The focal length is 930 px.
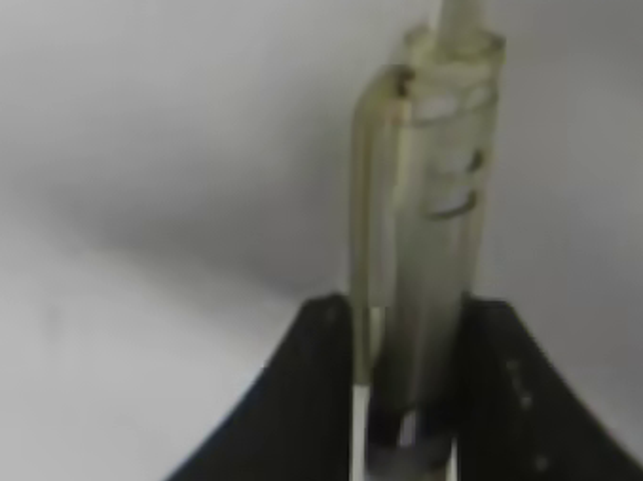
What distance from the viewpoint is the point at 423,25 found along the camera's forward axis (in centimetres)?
11.6

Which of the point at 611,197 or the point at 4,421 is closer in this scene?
the point at 611,197

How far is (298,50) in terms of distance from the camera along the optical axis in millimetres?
118

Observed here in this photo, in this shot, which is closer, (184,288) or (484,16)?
(484,16)

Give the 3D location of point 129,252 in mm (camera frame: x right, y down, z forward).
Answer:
(-27, 2, 136)

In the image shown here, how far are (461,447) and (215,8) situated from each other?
0.061 m

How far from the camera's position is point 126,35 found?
0.116 m

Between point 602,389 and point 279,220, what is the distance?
0.063m

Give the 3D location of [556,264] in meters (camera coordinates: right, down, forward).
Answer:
(0.035, 0.004, 0.140)

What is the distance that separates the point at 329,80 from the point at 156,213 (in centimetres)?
3.1

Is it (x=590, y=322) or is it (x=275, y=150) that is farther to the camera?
(x=590, y=322)

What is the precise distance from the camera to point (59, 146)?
125 mm

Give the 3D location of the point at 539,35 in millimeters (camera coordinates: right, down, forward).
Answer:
(28, -27, 117)

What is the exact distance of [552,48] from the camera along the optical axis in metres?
0.119

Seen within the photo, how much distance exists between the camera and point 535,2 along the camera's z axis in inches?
4.51

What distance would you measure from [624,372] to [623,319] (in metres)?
0.011

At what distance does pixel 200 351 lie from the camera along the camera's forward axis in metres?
0.147

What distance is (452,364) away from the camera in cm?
12.1

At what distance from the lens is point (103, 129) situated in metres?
0.124

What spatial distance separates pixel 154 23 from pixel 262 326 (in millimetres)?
51
